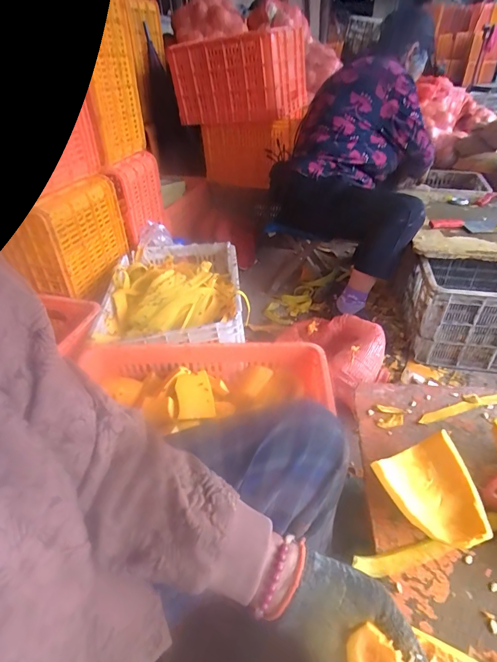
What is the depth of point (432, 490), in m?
0.457
